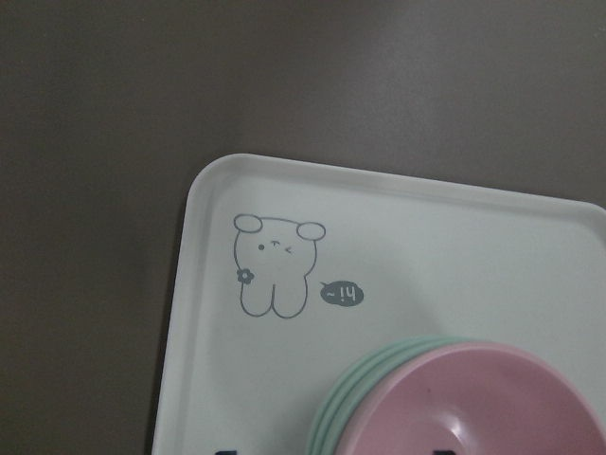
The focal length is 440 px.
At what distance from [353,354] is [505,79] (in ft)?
0.773

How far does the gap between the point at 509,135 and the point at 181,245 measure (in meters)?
0.248

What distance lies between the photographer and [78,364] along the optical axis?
254 millimetres

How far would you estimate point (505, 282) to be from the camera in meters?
0.304

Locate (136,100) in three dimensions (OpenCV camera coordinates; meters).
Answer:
(-0.109, -0.085, 0.287)

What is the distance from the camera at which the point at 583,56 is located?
35.0cm

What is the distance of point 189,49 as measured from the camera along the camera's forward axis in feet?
0.982

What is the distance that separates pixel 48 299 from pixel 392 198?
8.79 inches

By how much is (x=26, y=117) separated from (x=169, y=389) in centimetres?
18.9

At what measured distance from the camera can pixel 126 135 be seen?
11.11 inches

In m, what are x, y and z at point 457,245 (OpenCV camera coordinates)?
(0.106, 0.010, 0.303)

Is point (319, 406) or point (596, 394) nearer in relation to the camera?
point (319, 406)

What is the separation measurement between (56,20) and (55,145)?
0.087 m

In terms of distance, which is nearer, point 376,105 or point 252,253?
point 252,253

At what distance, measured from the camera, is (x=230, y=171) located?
28.3cm

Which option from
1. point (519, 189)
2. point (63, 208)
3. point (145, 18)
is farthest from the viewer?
point (519, 189)

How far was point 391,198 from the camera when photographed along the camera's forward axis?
0.988 feet

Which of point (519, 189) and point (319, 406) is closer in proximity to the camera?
point (319, 406)

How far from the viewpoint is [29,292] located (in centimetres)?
25.7

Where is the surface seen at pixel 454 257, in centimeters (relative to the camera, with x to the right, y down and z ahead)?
(10.3, 1.9, 30.1)

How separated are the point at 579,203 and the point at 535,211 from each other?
0.033 meters

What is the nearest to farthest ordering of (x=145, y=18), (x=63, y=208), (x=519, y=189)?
1. (x=63, y=208)
2. (x=145, y=18)
3. (x=519, y=189)

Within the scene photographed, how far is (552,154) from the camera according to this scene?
0.330 m
